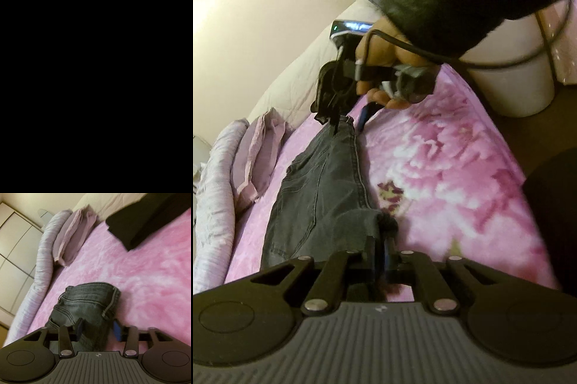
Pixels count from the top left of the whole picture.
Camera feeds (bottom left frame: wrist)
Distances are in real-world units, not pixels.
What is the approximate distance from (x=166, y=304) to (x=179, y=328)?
0.137ft

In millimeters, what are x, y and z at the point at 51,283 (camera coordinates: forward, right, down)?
(784, -335, -44)

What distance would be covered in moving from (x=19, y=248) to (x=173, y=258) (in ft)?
7.37

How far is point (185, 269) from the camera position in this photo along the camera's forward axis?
128 mm

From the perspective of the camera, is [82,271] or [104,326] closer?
[104,326]

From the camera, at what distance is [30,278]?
5.911 ft

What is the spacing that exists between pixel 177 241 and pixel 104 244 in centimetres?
32.1

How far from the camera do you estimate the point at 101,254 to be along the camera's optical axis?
40.3 cm

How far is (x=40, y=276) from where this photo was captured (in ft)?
2.30

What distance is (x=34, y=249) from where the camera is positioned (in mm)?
1754

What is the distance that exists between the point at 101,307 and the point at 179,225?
27.0 centimetres

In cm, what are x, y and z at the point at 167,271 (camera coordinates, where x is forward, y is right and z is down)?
(15.6, 12.2, -3.0)

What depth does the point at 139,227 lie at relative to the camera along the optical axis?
0.749ft

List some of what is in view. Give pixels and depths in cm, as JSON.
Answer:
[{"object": "back pocket", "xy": [61, 316], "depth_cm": 21.8}, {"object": "mauve pillow", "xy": [72, 237], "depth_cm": 67.9}, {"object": "rolled pale quilt", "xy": [44, 251], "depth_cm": 67.7}]

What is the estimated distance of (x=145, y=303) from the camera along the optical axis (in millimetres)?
160

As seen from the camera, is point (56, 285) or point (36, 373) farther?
point (56, 285)

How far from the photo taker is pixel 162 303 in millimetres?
137
